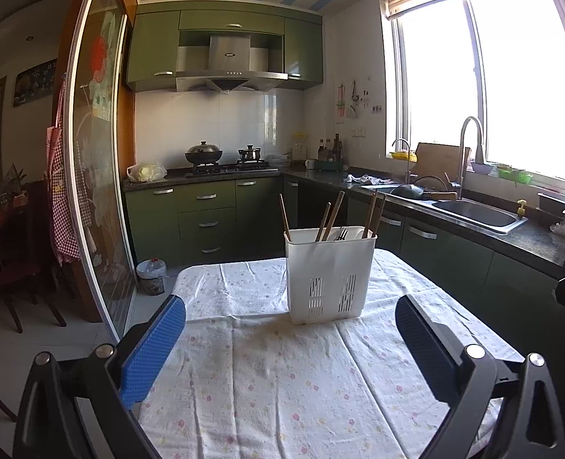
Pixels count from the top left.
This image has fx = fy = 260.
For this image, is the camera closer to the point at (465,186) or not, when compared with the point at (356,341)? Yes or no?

no

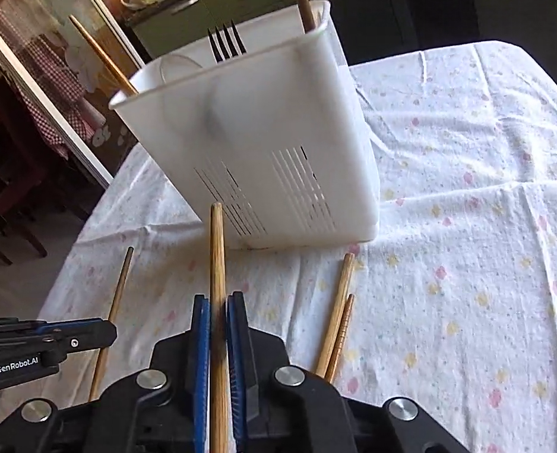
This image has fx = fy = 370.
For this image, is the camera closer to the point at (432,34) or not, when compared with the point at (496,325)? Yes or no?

no

